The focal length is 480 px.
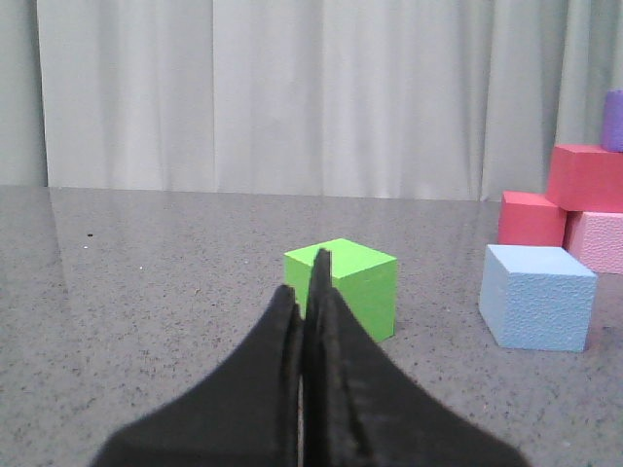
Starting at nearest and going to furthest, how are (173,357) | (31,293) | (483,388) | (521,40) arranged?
(483,388), (173,357), (31,293), (521,40)

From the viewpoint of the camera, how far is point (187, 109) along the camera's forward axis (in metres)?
0.789

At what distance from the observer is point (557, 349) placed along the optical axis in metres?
0.345

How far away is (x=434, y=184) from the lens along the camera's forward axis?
31.16 inches

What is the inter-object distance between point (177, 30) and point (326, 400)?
0.782 m

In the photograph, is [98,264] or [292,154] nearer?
[98,264]

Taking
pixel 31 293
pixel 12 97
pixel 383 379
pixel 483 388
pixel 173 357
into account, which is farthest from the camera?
pixel 12 97

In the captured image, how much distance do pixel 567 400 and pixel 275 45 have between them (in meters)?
0.635

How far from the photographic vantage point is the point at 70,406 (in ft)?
0.913

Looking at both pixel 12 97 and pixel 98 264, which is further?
pixel 12 97

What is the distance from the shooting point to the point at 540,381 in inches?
12.18

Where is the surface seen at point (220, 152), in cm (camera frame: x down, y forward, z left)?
(-10.0, 80.1, 15.4)

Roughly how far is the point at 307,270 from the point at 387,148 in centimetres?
48.9

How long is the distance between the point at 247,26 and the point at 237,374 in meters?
0.750

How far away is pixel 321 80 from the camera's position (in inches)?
30.17

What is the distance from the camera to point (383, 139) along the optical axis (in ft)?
2.562

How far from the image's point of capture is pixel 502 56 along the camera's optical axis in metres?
0.716

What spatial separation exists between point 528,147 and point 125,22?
0.668 metres

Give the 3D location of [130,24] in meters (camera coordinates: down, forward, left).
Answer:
(-0.297, 0.764, 0.288)

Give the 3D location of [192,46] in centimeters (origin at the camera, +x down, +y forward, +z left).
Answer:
(-26.4, 76.5, 19.1)

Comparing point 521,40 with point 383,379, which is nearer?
point 383,379

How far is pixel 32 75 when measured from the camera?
79.6 centimetres

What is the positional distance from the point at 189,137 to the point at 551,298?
0.622m
